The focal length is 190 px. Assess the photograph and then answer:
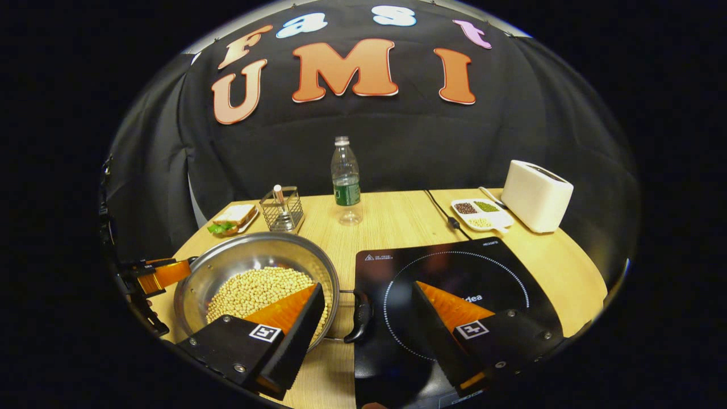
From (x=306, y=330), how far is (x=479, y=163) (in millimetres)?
817

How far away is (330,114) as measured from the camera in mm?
540

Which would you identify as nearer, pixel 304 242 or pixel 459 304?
pixel 459 304

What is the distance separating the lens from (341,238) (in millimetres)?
430

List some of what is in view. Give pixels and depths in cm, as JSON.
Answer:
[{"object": "wooden table", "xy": [392, 221], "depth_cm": 47.8}, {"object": "black induction cooktop", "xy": [454, 278], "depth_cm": 23.5}]

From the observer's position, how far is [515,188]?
401 mm

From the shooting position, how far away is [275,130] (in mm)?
567

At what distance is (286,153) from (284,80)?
0.336m

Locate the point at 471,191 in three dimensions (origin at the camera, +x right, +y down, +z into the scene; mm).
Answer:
(410, -75, 613)

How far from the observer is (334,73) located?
44.9cm

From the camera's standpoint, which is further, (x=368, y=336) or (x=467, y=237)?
(x=467, y=237)

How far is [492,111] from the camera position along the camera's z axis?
505 millimetres

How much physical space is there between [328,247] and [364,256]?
0.115 metres

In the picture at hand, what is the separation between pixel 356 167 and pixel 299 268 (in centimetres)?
27.7

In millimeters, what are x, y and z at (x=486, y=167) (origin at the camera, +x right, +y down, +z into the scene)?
(531, -205, 644)

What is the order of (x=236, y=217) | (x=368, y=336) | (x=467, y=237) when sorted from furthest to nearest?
1. (x=236, y=217)
2. (x=467, y=237)
3. (x=368, y=336)

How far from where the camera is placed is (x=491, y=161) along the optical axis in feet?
2.056

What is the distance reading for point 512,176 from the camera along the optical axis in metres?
0.412
